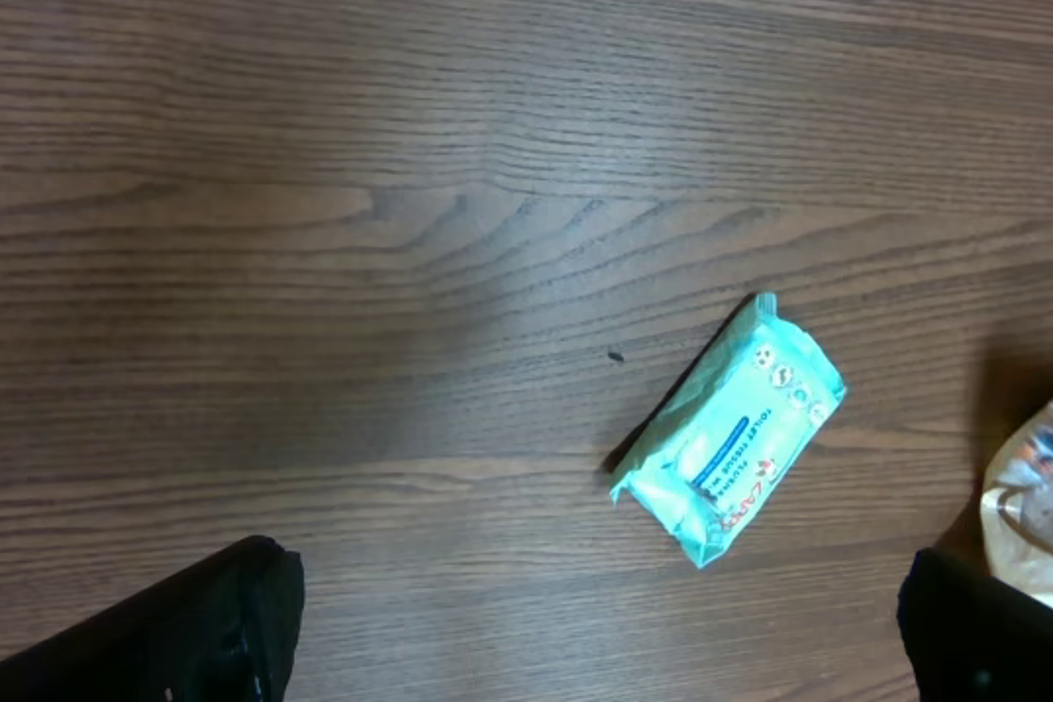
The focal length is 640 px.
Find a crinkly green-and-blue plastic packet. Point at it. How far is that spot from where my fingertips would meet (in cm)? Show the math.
Where the fingertips would meet: pixel (588, 575), depth ≈ 9.5 cm
Crinkly green-and-blue plastic packet: pixel (702, 467), depth ≈ 30.9 cm
Ahead = object depth − fingertip depth = 30.9 − 9.5 = 21.4 cm
Right of the fingertips ≈ 5.3 cm
Down from the fingertips ≈ 2.3 cm
Straight-line distance = √(ahead² + right² + down²) = √(21.4² + 5.3² + 2.3²) = 22.2 cm
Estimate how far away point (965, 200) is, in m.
0.351
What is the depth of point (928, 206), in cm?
34.5
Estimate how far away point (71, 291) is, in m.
0.248
